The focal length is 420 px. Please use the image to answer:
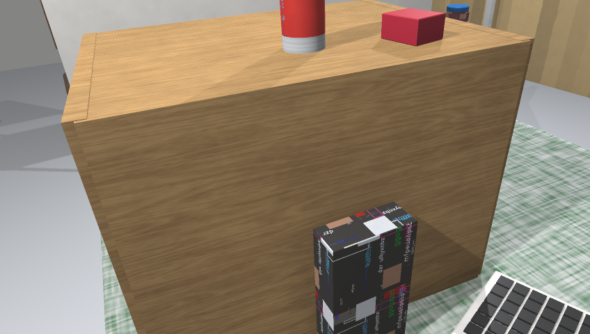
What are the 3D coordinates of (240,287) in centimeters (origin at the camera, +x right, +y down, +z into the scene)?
(-5.3, 11.8, 40.8)

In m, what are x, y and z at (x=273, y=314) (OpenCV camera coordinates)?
(-0.023, 0.157, 0.444)

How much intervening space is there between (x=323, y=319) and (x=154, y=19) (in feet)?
2.41

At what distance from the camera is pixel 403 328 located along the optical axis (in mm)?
462

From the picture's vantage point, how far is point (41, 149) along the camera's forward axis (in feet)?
8.40

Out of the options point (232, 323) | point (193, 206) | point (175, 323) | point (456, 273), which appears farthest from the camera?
point (456, 273)

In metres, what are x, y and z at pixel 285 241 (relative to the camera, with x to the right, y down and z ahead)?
(-0.009, 0.072, 0.403)

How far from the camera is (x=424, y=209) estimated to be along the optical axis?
45.7cm

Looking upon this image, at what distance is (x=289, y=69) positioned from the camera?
0.36m

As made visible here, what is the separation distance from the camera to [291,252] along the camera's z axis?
1.353 feet

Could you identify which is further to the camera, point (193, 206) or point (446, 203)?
point (446, 203)

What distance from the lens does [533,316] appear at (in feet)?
1.57

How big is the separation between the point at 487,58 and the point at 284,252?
26.7 centimetres

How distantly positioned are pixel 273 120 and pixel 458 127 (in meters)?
0.20

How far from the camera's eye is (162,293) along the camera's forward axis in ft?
1.24

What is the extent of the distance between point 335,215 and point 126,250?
0.631 ft

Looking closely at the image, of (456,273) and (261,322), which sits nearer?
(261,322)

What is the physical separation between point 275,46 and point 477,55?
7.75 inches

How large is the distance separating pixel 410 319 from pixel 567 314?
0.18 meters

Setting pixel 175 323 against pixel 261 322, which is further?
pixel 261 322

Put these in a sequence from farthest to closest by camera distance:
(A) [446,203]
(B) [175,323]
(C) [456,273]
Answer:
(C) [456,273], (A) [446,203], (B) [175,323]

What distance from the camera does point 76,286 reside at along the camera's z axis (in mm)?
1534

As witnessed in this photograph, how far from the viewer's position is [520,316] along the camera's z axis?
0.48 m
